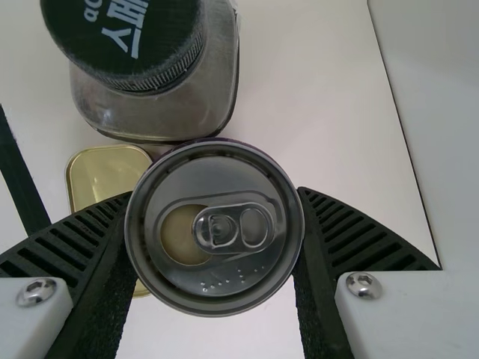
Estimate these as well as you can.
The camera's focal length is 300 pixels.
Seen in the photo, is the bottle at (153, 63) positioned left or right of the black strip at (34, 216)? right
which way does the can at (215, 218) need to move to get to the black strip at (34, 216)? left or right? left
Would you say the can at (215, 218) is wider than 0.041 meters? Yes.
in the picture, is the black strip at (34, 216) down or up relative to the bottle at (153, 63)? down
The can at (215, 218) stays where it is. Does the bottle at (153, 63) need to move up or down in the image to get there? down
